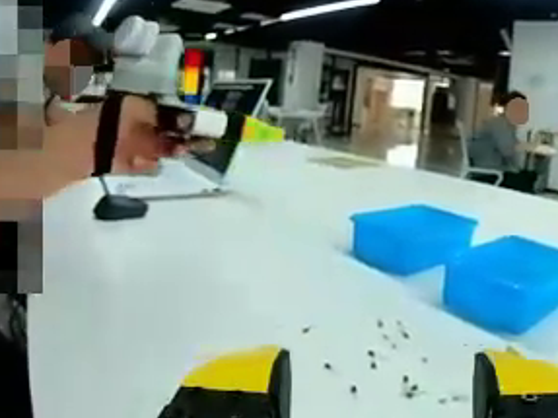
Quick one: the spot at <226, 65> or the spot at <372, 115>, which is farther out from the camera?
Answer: the spot at <226, 65>
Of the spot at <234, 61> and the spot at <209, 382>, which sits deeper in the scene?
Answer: the spot at <234, 61>
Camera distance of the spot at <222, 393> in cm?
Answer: 9cm
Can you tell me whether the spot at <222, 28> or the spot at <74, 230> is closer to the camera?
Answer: the spot at <74, 230>
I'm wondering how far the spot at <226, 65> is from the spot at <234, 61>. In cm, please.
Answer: 13cm
